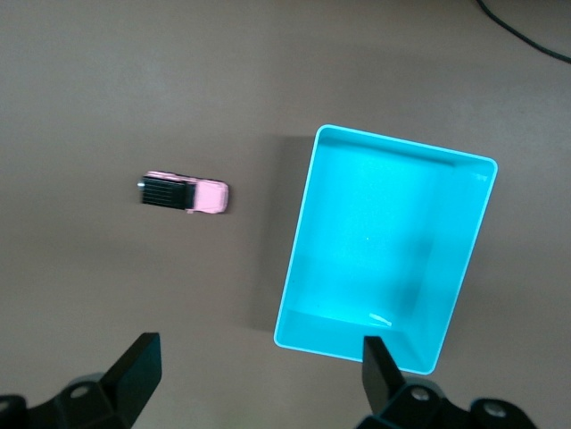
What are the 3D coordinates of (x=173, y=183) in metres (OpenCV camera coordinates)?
(-0.182, -0.052, 0.551)

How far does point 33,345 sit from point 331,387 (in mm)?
551

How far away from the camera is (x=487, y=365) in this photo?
0.604 m

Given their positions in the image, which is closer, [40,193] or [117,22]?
[117,22]

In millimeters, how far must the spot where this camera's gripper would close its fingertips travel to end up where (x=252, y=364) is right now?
504

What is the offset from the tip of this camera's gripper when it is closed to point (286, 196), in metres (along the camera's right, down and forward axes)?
(0.009, -0.092, 0.399)

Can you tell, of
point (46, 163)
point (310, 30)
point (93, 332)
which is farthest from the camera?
point (93, 332)

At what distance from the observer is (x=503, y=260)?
56.9cm

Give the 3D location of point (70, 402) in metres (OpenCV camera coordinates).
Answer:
(-0.063, 0.054, 0.100)

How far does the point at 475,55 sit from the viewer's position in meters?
0.515

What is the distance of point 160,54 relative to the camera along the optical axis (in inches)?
20.84

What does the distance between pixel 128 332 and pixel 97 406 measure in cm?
58.6

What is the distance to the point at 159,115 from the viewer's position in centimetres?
54.7

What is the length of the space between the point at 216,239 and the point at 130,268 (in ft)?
0.528

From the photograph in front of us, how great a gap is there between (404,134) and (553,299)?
38.1cm

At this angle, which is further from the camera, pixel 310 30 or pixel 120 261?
pixel 120 261

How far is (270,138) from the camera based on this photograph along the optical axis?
1.795 ft

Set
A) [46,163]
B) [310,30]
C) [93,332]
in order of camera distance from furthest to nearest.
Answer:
[93,332] > [46,163] > [310,30]

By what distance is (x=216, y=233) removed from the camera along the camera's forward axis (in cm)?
57.9

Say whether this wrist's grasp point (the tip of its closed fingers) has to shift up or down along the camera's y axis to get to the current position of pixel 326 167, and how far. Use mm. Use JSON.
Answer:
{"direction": "up", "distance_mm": 137}

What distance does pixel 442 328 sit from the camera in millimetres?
496

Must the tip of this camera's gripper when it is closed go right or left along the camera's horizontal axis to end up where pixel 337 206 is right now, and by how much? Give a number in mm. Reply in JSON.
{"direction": "right", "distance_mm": 92}

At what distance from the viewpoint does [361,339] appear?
1.820 feet

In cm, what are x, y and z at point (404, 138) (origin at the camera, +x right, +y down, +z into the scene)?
(18.3, -12.1, 54.0)

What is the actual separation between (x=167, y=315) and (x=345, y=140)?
426 millimetres

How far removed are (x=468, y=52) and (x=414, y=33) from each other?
0.087 meters

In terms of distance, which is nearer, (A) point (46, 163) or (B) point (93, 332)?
(A) point (46, 163)
